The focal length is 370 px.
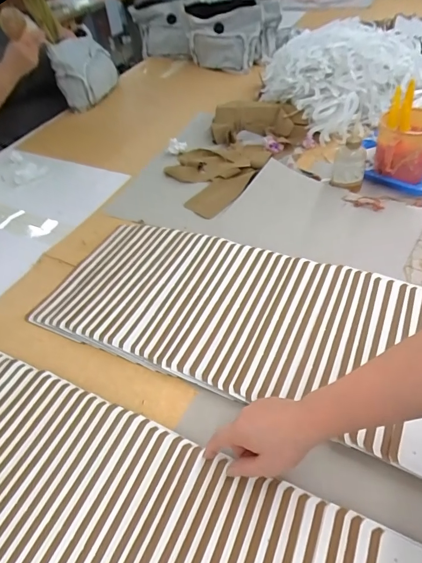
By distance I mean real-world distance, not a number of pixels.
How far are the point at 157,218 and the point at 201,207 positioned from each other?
0.329ft

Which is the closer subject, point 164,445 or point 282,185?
point 164,445

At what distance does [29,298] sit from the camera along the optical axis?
0.67 m

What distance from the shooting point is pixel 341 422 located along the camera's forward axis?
1.210 feet

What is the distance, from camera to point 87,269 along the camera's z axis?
704 mm

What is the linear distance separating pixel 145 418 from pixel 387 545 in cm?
30.2

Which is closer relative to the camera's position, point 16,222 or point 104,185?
point 16,222

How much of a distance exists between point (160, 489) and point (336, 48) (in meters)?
1.00

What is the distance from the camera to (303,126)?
0.96 metres

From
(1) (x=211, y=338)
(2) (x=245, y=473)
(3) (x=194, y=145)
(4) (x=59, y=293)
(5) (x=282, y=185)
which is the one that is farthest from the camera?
(3) (x=194, y=145)

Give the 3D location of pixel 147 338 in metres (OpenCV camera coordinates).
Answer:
(-0.099, 0.090, 0.587)

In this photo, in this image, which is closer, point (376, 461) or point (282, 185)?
point (376, 461)

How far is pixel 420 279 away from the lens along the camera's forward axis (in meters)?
0.64

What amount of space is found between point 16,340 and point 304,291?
1.571 feet

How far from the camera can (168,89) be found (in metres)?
1.35

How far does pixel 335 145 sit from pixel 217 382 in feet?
2.40

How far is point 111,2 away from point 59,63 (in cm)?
135.5

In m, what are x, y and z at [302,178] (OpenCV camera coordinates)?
(0.206, -0.234, 0.843)

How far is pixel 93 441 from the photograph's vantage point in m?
0.48

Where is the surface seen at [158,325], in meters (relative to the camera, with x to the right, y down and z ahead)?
(-0.086, 0.072, 0.608)

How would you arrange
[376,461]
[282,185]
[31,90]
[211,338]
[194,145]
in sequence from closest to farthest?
[376,461]
[211,338]
[282,185]
[194,145]
[31,90]

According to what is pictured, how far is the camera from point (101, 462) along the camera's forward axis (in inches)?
18.38

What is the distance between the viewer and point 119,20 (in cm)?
225.8
